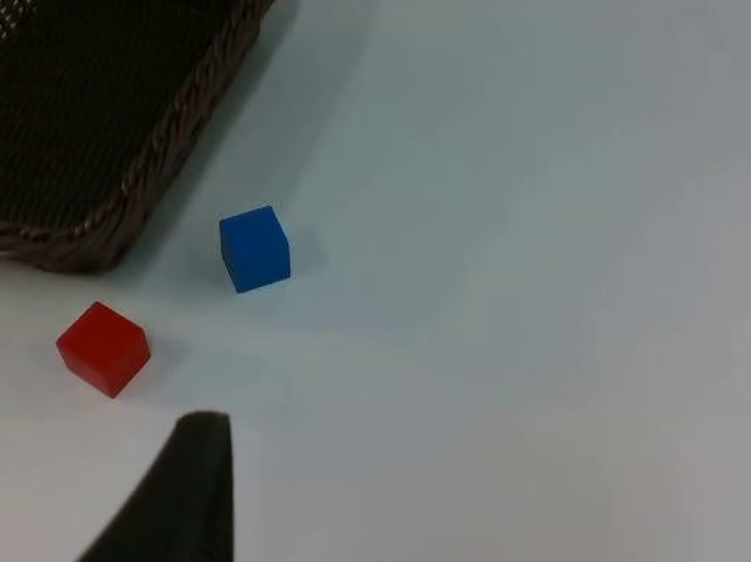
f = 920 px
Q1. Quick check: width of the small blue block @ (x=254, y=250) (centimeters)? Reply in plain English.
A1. Close to 3.7 centimeters.

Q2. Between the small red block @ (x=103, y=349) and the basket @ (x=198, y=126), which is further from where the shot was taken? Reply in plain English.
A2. The basket is more distant.

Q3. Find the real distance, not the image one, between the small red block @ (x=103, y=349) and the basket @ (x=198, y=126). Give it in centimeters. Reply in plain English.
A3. It comes to 14.7 centimeters.

